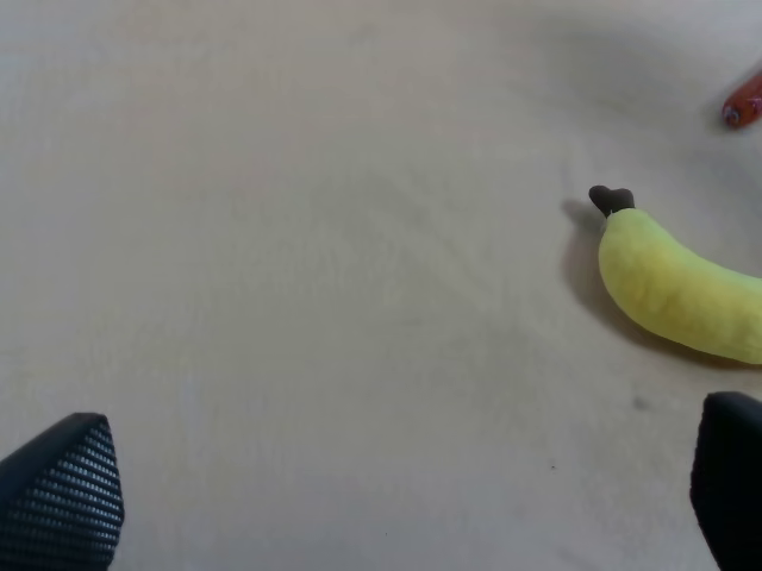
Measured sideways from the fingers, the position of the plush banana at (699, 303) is 16.7 cm to the right.
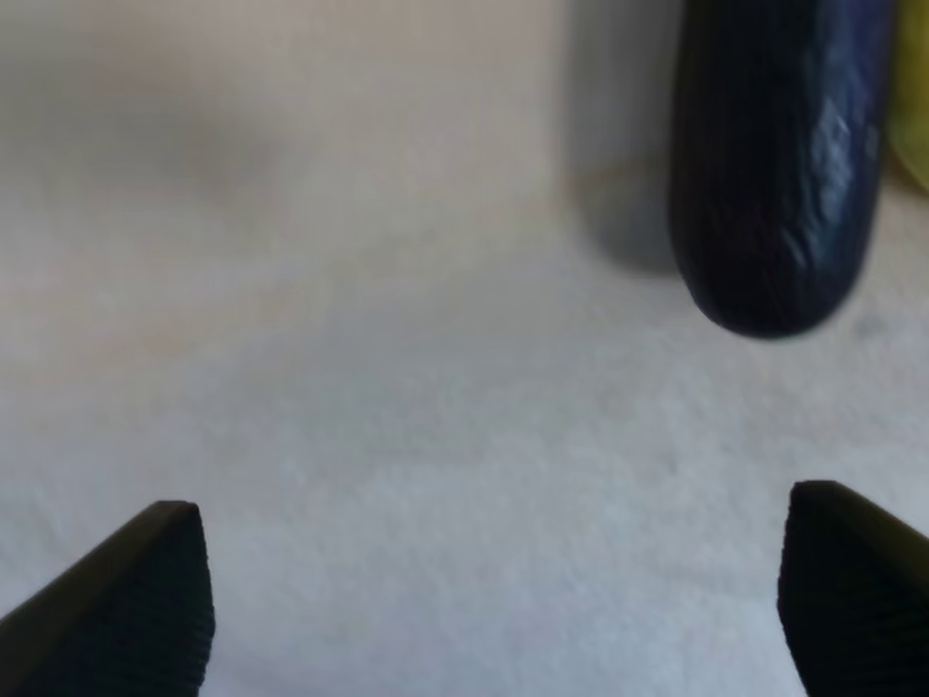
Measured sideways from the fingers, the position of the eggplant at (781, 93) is 5.6 cm to the right.
